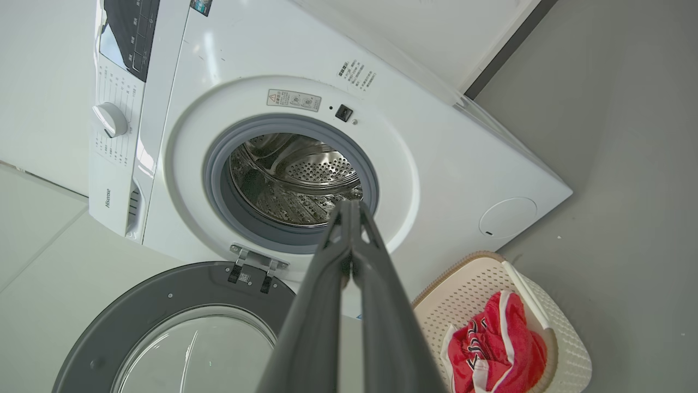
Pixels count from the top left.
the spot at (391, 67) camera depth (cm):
37.8
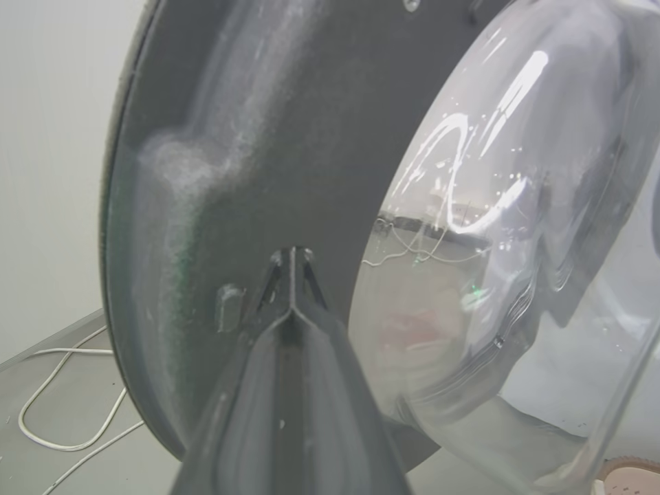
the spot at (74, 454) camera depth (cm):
58.2
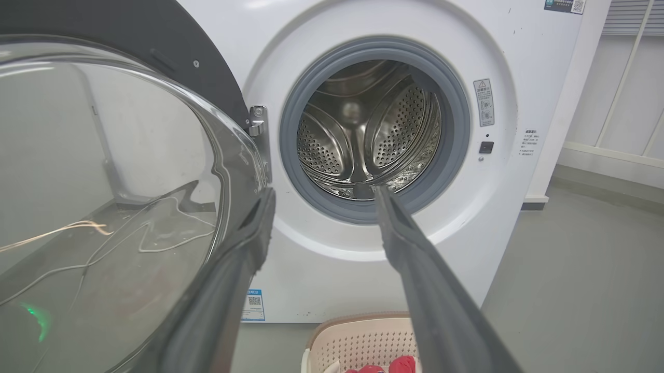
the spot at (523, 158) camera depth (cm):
45.8
